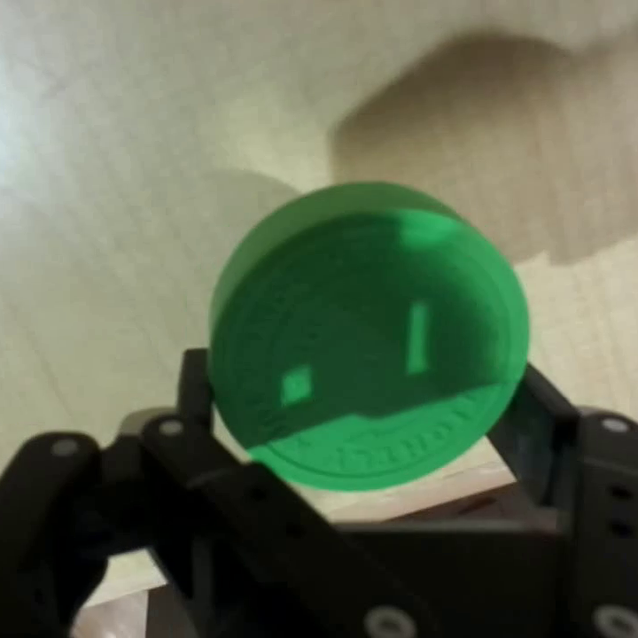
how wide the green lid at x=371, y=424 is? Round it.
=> approx. 7 cm
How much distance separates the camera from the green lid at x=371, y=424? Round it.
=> approx. 15 cm
